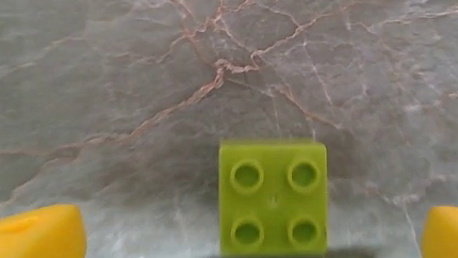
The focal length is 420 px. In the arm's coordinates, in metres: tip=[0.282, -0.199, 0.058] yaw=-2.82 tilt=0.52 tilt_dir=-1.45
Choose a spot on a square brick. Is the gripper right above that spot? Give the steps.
Square brick: pixel (273, 195)
Spot straight below the gripper: (243, 198)
Error right in the image ≈ 0.009 m
Error up in the image ≈ 0.000 m
Image right, in the arm's axes = (cos(yaw), sin(yaw)) = (cos(-2.82), sin(-2.82)) = (-0.949, -0.316)
Image up, in the arm's axes = (-sin(yaw), cos(yaw)) = (0.316, -0.949)
Move = error right * image right + error up * image up = 0.009 * (-0.949, -0.316) + 0.000 * (0.316, -0.949) = (-0.009, -0.003) m
Goal = tip + move = (0.282, -0.199) + (-0.009, -0.003) = (0.273, -0.202) m
Distance to move = sqrt((-0.009)^2 + (-0.003)^2) = 0.009 m
Lined up (within 0.02 m)? 0.009 < 0.02, so yes
